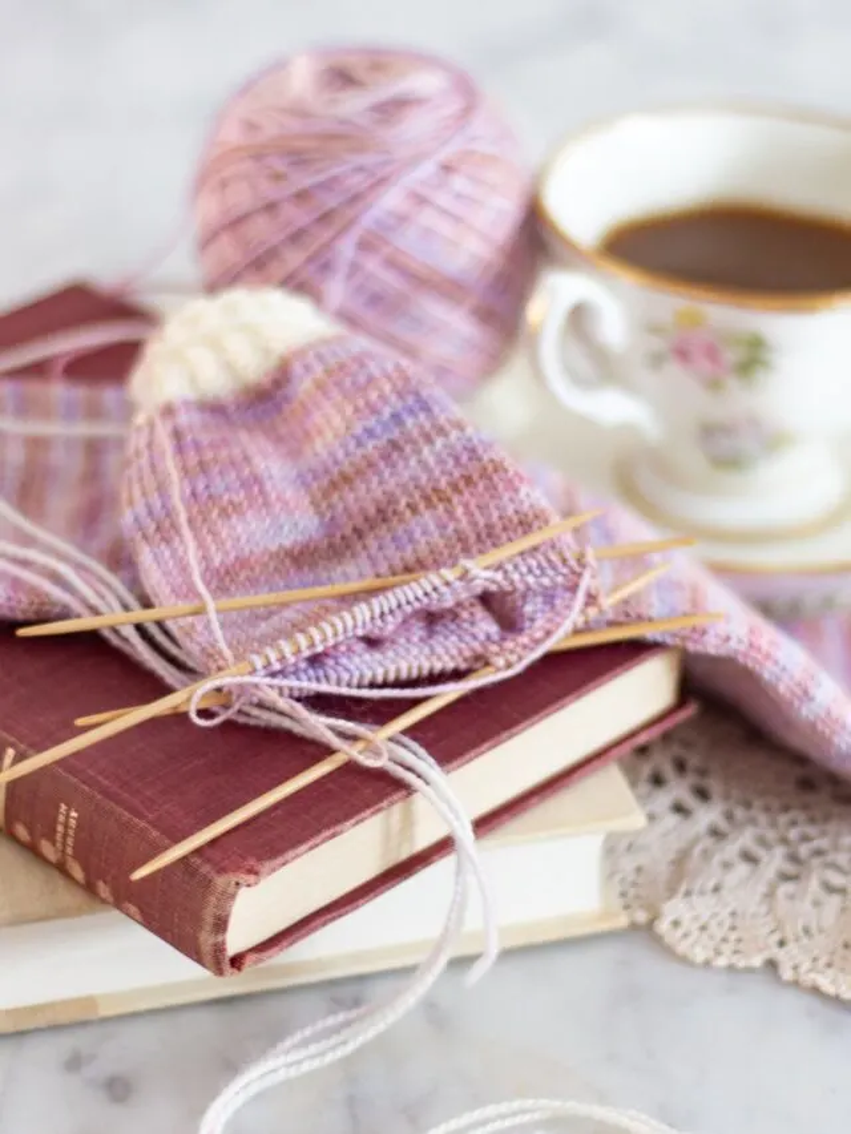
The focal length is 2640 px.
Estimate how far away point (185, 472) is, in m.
0.58
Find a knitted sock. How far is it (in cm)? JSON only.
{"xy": [325, 496], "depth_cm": 57.6}
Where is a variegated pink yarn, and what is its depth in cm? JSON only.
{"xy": [374, 202], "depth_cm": 65.2}
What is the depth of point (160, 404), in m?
0.59
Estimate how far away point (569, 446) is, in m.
0.70
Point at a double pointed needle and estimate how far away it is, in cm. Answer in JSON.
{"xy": [303, 592], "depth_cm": 54.5}
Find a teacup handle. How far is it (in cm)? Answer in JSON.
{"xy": [607, 337], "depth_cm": 64.9}
